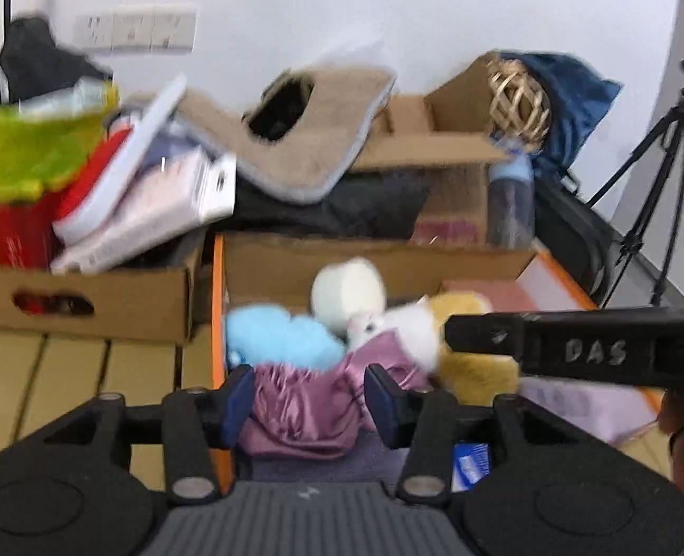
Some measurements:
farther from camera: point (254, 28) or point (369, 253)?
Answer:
point (254, 28)
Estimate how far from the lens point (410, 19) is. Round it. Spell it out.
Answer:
twenty-seven inches
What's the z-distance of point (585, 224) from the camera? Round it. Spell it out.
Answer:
nineteen inches
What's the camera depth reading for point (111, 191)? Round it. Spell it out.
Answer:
ten inches
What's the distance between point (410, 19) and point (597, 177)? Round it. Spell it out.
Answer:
thirty-one inches
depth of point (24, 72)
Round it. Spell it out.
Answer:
fifteen inches
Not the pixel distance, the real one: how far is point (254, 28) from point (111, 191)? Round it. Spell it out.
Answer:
twenty-three inches
